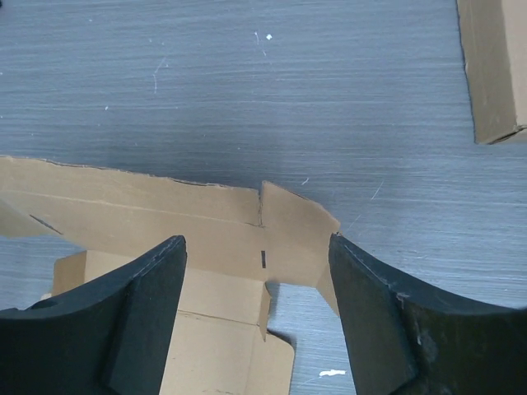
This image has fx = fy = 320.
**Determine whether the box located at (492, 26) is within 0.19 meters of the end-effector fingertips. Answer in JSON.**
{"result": false}

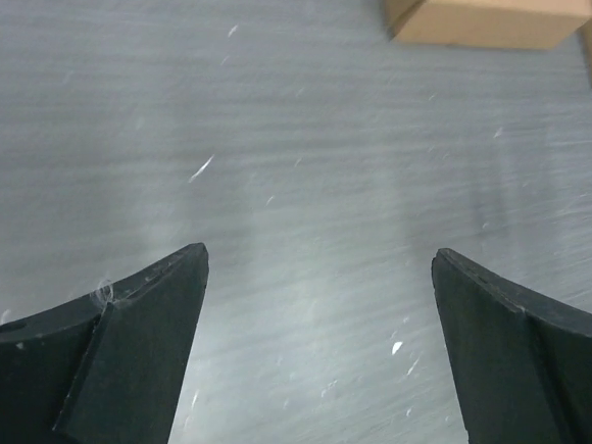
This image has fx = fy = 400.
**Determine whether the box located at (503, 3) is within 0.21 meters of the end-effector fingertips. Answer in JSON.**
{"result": false}

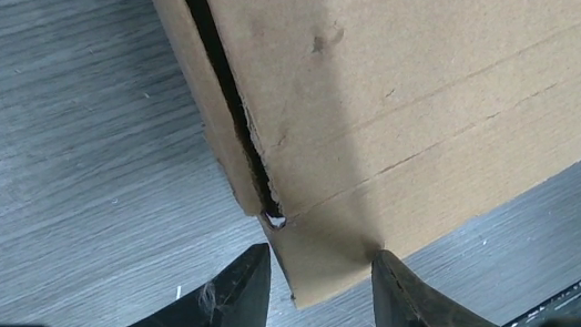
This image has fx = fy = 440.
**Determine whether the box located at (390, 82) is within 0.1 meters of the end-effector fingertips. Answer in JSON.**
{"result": true}

